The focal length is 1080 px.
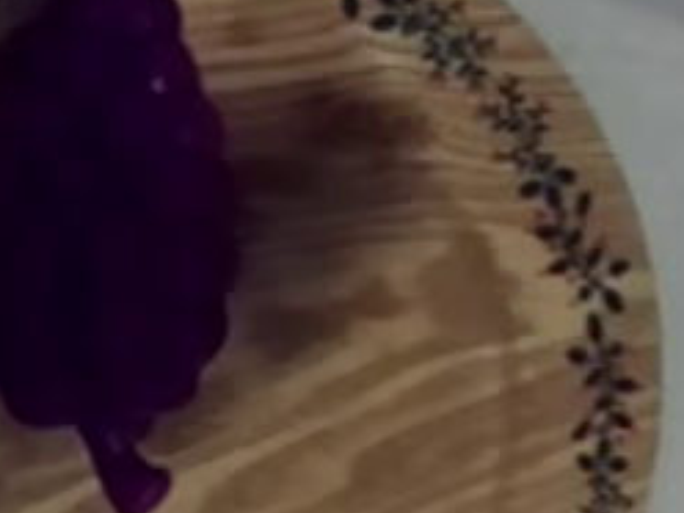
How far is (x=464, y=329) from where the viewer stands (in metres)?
0.296

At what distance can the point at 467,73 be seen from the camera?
0.285 meters

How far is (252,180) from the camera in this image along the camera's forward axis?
27.3 cm

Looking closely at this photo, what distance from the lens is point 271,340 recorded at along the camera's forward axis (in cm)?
27.9

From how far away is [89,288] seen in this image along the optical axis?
0.218 metres

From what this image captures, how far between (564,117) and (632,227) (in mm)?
40

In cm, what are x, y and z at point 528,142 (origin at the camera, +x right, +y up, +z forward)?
(5.1, 3.2, 29.3)

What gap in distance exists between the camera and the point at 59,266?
21.7cm

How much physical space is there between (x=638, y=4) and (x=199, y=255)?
0.530 feet

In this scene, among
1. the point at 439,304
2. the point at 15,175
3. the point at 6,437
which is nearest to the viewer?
the point at 15,175

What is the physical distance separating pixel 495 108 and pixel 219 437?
4.52 inches

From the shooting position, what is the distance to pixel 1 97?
0.746 ft

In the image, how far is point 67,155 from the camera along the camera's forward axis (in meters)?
0.218

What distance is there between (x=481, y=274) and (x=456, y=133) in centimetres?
3.9

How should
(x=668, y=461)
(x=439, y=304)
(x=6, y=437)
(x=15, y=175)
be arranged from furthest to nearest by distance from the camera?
(x=668, y=461) → (x=439, y=304) → (x=6, y=437) → (x=15, y=175)

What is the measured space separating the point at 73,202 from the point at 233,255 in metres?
0.040

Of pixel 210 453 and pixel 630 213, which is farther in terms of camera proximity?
pixel 630 213

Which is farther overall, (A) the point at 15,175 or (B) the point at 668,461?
(B) the point at 668,461

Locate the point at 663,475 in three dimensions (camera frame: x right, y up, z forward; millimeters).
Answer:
(105, -69, 331)

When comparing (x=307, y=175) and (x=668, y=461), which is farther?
(x=668, y=461)

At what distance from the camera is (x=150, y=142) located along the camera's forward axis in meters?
0.223

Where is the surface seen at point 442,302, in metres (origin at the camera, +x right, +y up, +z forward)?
(0.027, -0.012, 0.293)

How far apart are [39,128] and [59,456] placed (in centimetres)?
8.9
